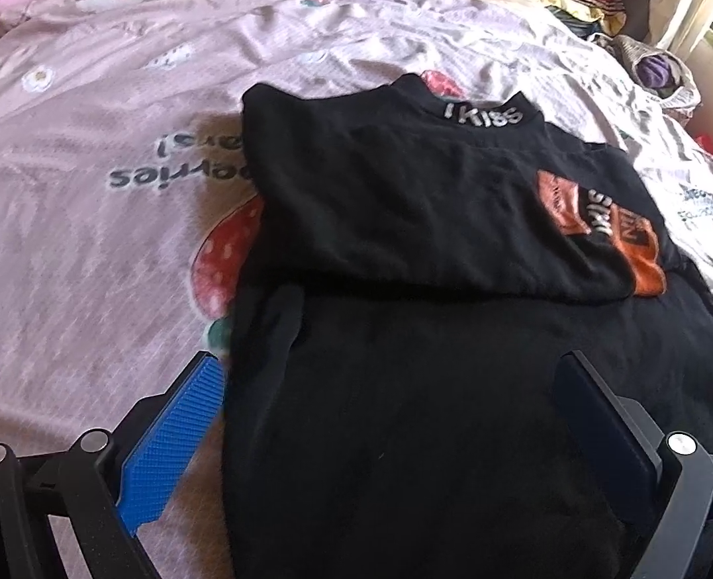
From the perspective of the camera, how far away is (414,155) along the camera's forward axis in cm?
27.7

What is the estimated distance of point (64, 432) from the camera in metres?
0.150

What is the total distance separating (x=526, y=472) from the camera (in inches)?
7.21

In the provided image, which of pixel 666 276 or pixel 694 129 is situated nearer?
pixel 666 276

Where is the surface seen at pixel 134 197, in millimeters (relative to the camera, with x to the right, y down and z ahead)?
(-148, -56, 236)

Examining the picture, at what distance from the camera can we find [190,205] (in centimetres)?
24.3

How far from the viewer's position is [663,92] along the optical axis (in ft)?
3.733

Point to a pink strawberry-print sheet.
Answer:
(56, 235)

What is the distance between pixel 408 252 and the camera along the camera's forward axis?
22.8cm

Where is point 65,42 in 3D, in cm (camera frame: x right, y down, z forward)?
(-33.8, -26.3, 30.9)

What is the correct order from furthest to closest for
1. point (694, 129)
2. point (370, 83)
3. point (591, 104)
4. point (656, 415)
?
point (694, 129) > point (591, 104) > point (370, 83) > point (656, 415)

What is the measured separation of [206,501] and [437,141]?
28.4 centimetres

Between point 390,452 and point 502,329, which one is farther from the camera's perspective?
point 502,329

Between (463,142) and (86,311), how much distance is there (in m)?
0.292

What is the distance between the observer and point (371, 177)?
0.257m

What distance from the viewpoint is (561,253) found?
10.40 inches

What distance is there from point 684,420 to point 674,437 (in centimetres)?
23.7

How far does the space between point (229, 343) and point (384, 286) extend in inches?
3.60
